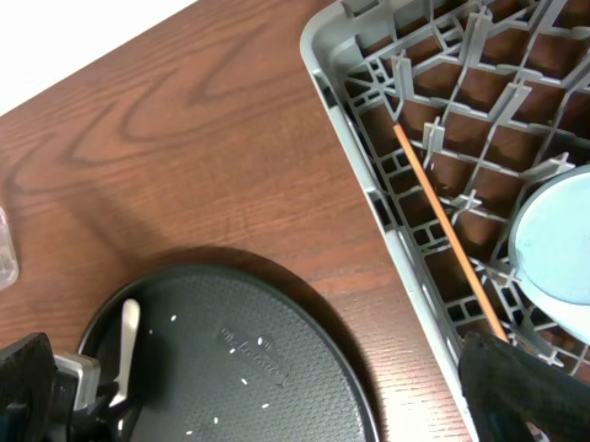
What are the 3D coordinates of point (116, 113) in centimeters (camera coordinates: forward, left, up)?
(46.3, 21.7, 13.0)

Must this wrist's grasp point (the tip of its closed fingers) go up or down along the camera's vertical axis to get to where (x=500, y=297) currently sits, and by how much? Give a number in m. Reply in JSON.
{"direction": "down", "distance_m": 0.025}

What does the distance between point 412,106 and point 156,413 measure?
412mm

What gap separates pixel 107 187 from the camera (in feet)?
1.52

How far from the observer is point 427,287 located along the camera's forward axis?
0.942 feet

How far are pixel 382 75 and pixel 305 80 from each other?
77 millimetres

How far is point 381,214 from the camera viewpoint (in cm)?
28.3

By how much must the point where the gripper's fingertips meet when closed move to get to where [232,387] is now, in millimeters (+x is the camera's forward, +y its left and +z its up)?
(310, 55, -136)

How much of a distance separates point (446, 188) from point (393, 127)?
0.227 feet

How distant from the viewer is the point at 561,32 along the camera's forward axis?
31.7cm

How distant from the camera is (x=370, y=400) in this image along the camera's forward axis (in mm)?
370

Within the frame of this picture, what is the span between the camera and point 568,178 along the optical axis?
26.1 centimetres

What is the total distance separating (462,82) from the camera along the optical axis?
1.135 ft

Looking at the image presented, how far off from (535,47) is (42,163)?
55.3 cm

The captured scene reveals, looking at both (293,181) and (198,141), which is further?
(198,141)

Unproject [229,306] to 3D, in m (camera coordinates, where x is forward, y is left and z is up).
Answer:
(0.407, 0.068, -0.088)

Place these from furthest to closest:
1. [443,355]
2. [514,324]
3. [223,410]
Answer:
[223,410]
[514,324]
[443,355]

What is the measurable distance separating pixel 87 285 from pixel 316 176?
0.31 metres

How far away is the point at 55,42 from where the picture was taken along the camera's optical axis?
426mm

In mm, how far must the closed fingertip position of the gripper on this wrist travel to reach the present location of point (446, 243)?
278

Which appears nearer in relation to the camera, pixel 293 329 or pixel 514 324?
pixel 514 324

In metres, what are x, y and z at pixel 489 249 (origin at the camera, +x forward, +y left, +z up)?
(0.340, -0.157, -0.024)

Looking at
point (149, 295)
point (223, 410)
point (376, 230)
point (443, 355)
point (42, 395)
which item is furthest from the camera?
point (149, 295)

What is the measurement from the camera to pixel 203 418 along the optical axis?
1.358 feet

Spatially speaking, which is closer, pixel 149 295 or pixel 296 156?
pixel 296 156

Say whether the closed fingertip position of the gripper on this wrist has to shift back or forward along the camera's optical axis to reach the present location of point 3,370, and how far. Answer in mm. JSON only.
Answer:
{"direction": "back", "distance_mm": 25}

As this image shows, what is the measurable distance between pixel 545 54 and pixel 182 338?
1.375 ft
